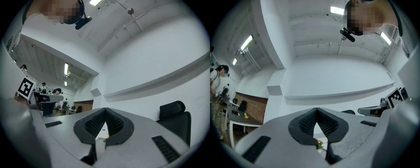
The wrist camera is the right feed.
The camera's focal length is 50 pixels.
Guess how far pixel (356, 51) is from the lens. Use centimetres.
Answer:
153.3 centimetres
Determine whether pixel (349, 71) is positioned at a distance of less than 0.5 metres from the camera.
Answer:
no
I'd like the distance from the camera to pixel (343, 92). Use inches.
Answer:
34.3 inches
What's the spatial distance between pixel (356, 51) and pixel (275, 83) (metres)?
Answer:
2.986 metres
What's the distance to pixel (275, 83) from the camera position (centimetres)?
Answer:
85.7 centimetres
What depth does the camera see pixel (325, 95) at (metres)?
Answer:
0.922 metres
